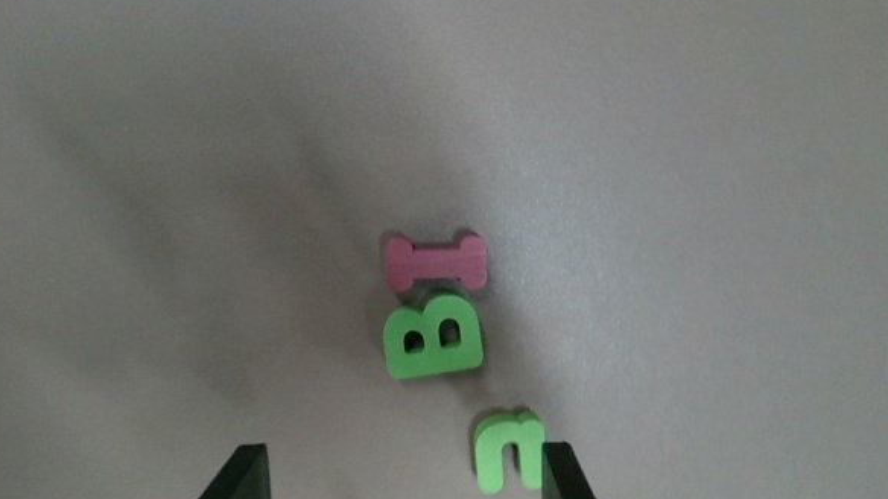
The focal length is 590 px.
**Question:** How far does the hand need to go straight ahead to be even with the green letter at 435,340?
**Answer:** Estimated 1.0 in.

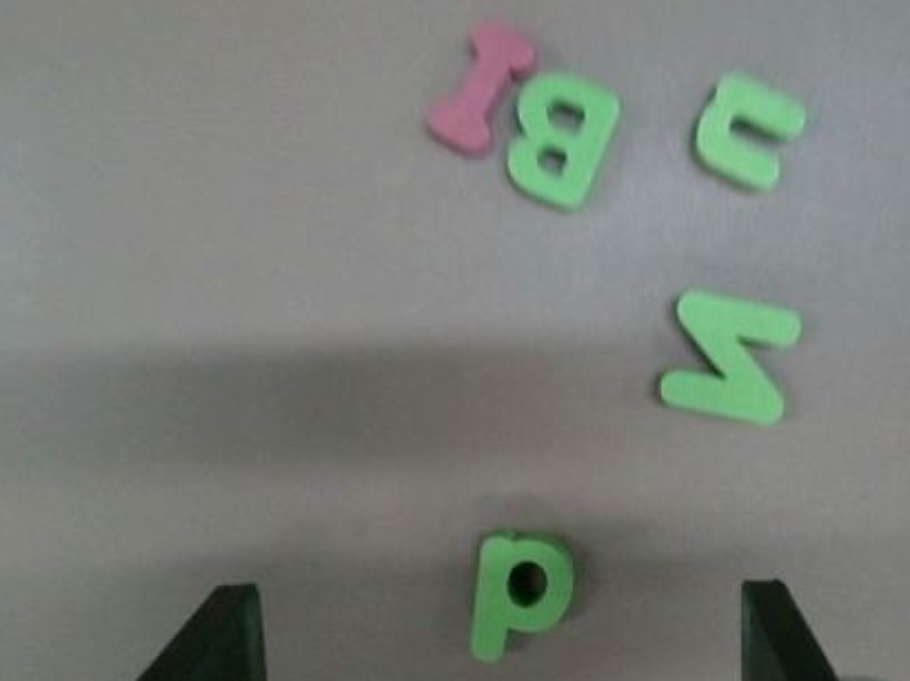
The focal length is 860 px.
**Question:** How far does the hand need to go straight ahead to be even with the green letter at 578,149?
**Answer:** Estimated 2.5 in.

